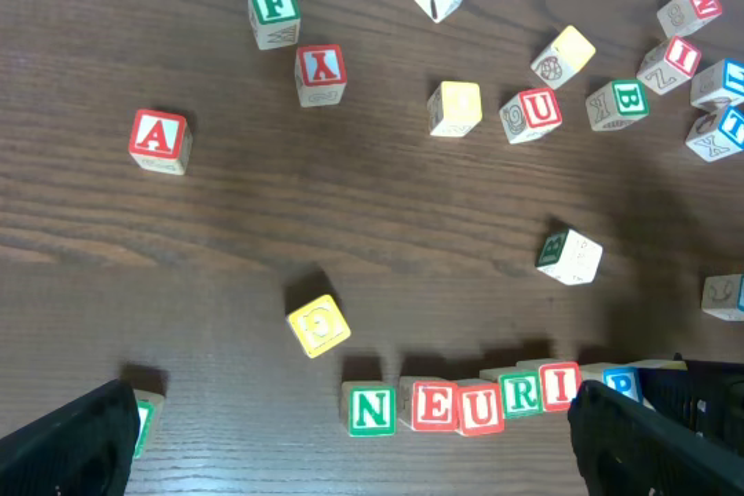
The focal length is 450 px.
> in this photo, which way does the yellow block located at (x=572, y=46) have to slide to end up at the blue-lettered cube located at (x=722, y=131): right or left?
right
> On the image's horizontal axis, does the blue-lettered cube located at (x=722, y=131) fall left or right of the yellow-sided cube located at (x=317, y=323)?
right
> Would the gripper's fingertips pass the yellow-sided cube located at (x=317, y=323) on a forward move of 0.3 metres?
Yes.
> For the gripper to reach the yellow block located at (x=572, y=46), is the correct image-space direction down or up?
up
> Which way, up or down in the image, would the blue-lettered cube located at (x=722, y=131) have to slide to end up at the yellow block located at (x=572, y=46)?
up
